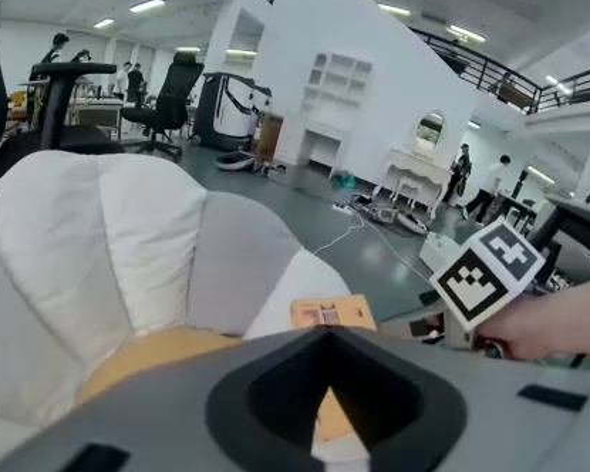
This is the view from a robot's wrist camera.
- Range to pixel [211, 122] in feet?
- 8.6 ft
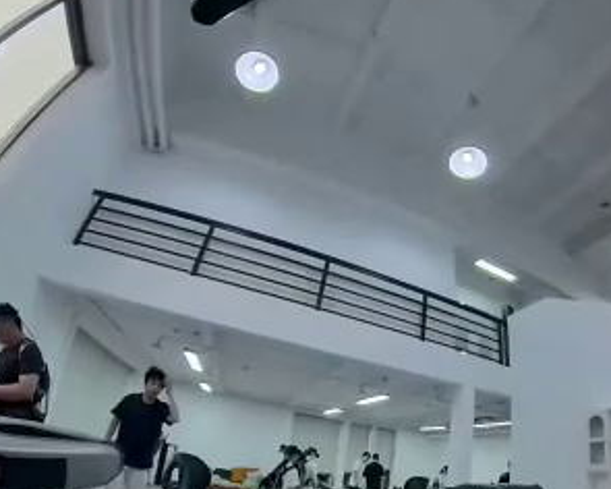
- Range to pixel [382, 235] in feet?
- 15.6 ft
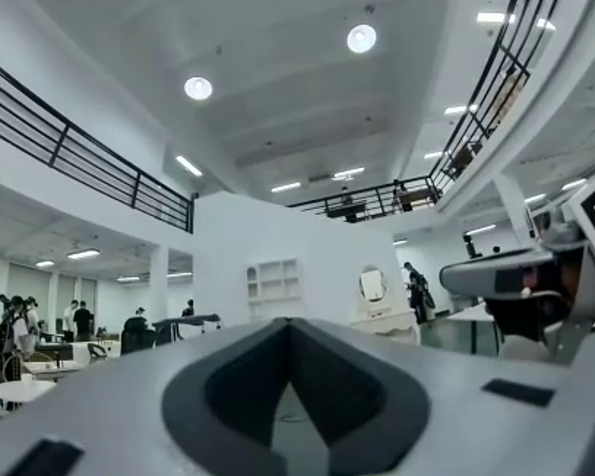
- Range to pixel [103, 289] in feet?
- 20.4 ft
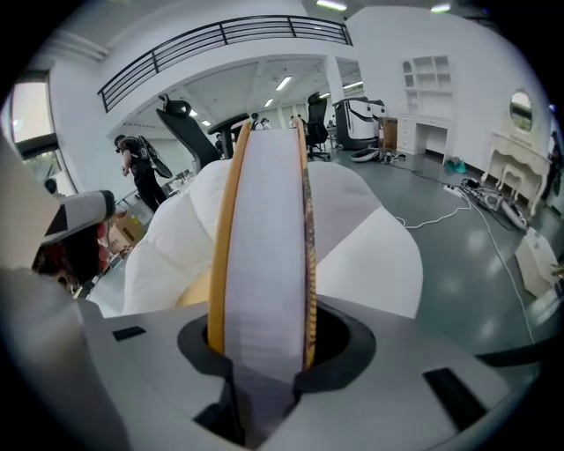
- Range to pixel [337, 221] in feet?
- 1.0 ft
